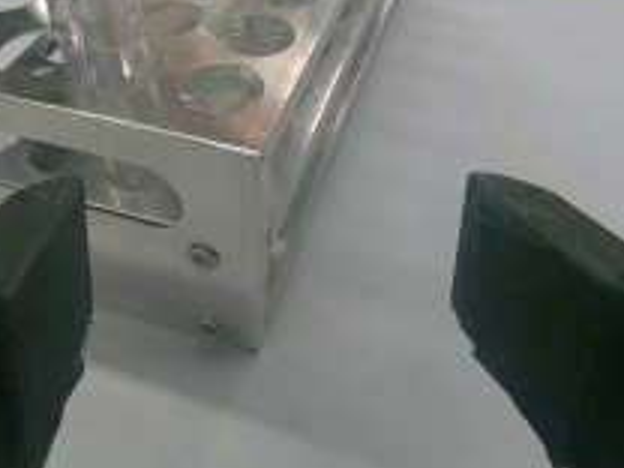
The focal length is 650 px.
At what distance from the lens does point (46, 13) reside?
15.8 cm

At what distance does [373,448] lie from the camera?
0.167 meters

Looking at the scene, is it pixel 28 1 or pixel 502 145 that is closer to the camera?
pixel 28 1

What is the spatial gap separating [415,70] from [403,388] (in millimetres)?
152

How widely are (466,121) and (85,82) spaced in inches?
6.46

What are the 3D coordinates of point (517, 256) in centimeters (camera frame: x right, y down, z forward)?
(2.7, 0.3, 9.0)

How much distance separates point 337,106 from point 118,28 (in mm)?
95

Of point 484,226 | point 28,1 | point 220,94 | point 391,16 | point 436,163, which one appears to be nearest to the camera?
point 484,226

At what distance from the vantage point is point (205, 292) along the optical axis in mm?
168

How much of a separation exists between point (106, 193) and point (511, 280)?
0.337 ft

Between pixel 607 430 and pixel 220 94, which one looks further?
pixel 220 94

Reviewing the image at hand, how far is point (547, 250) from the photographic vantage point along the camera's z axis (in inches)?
3.32

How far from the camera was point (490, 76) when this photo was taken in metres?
0.284

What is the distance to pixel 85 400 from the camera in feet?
0.552

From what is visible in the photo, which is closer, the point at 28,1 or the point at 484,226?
the point at 484,226

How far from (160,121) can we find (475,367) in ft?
0.363

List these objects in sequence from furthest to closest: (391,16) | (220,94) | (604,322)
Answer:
(391,16)
(220,94)
(604,322)

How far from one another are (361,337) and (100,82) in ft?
0.330

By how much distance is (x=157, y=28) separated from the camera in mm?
155

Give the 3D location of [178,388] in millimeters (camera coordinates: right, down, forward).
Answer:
(-36, 42, 173)

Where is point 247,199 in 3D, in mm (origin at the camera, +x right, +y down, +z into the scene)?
(-14, -7, 139)

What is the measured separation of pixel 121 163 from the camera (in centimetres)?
15.3

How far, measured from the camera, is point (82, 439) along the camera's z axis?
0.526ft
